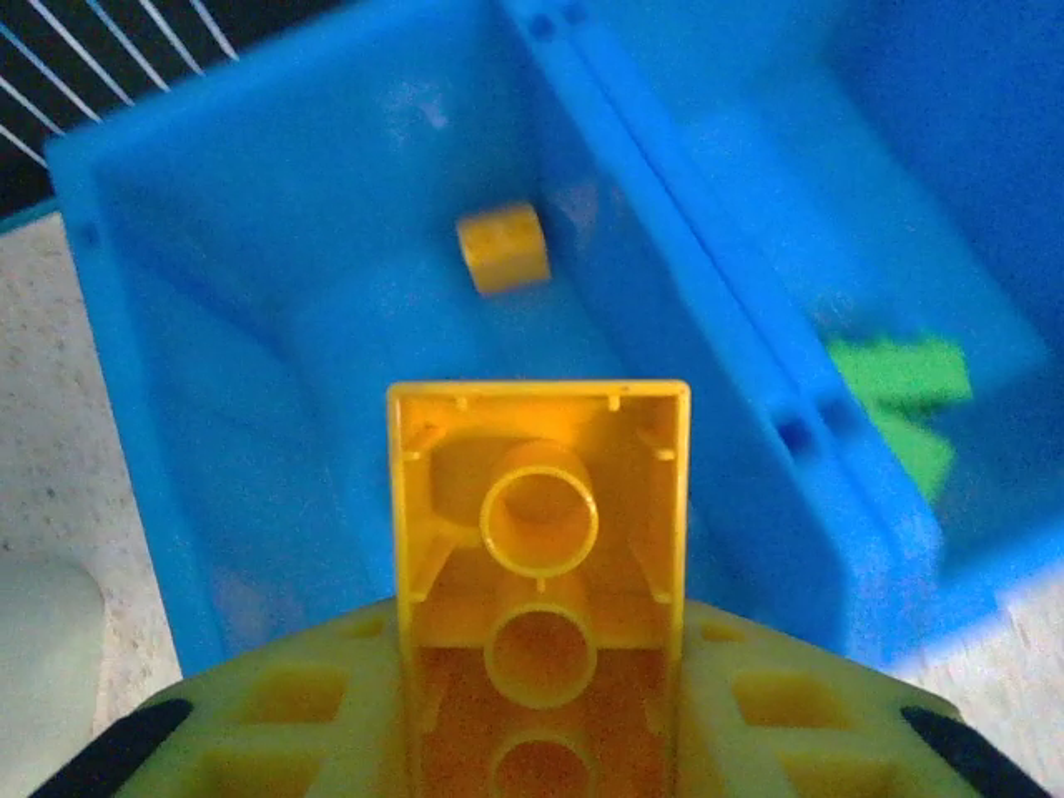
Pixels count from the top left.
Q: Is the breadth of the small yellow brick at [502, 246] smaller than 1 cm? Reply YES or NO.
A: NO
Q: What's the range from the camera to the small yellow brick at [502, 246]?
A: roughly 10.2 in
